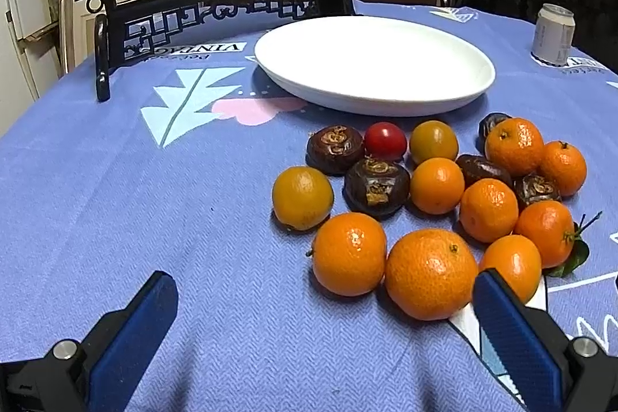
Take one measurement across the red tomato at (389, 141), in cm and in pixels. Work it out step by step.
Actual size ≈ 3.1 cm
Opposite edges: (364, 141), (407, 141)
Size in the image = 407 - 364 = 43 px
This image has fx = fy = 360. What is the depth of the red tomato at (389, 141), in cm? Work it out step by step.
Distance from the camera = focal length × actual size / size in the image = 360 × 3.1 / 43 = 26.0 cm
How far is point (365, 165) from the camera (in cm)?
22.8
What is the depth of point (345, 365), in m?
0.15
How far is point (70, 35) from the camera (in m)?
1.07
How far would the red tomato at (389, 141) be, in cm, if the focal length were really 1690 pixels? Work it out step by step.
Distance from the camera = focal length × actual size / size in the image = 1690 × 3.1 / 43 = 121.8 cm
